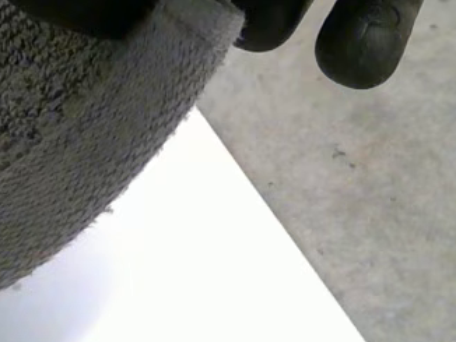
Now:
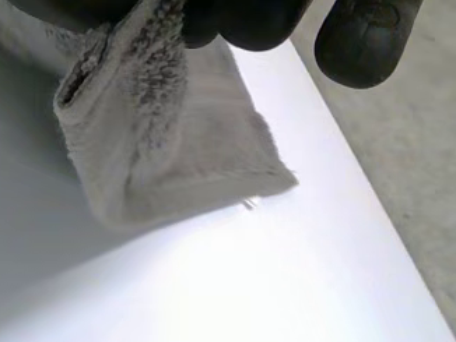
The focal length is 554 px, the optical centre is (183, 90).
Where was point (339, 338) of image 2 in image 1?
[185, 323]
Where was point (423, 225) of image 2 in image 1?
[286, 190]
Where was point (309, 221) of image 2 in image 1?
[154, 211]
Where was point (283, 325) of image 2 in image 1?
[114, 326]
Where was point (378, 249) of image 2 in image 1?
[239, 222]
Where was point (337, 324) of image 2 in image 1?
[184, 309]
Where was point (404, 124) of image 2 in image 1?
[255, 95]
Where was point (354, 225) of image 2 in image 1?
[211, 204]
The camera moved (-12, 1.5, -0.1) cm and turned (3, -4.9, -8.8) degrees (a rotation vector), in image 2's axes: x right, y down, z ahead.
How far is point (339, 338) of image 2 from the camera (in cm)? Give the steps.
Same point in image 1: (185, 323)
Lens distortion: small
Without the rotation = (185, 323) rotated by (-3, 4.9, 8.8) degrees = (194, 359)
Shift in x = 194 - 339 = -145 px
Pixels from centre = 194 - 183 = 11 px
Depth = (focal length × move right - pixels from centre × move ahead) / shift = (554 × (-12) - 11 × (-0.1)) / (-145) = (-6648 - (-1.1)) / (-145) = -6646.9 / (-145) = 45.8 cm
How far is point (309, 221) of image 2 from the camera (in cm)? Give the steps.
Same point in image 1: (154, 211)
Lens distortion: small
Without the rotation = (154, 211) rotated by (-3, 4.9, 8.8) degrees = (181, 239)
Shift in x = 181 - 309 = -128 px
Pixels from centre = 181 - 183 = -2 px
Depth = (focal length × move right - pixels from centre × move ahead) / shift = (554 × (-12) - (-2) × (-0.1)) / (-128) = (-6648 - 0.2) / (-128) = -6648.2 / (-128) = 51.9 cm
